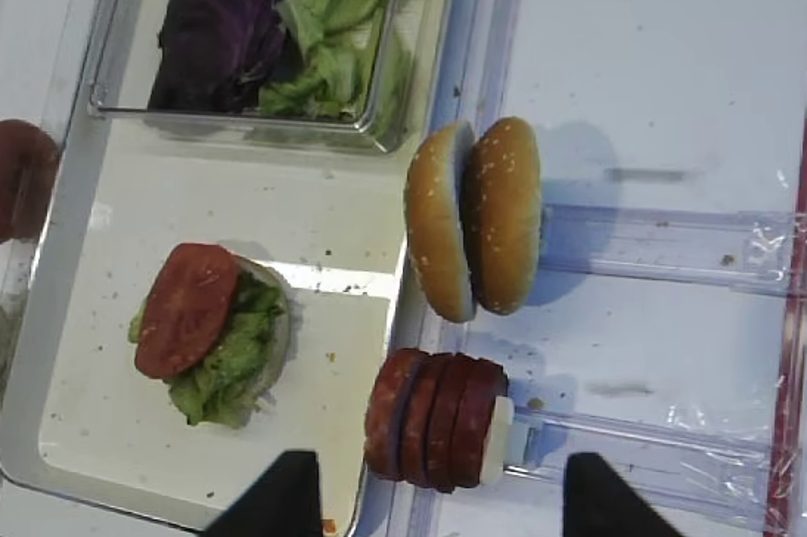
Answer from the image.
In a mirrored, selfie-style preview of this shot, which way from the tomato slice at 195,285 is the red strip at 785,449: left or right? Left.
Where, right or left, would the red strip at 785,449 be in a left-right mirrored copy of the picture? Left.
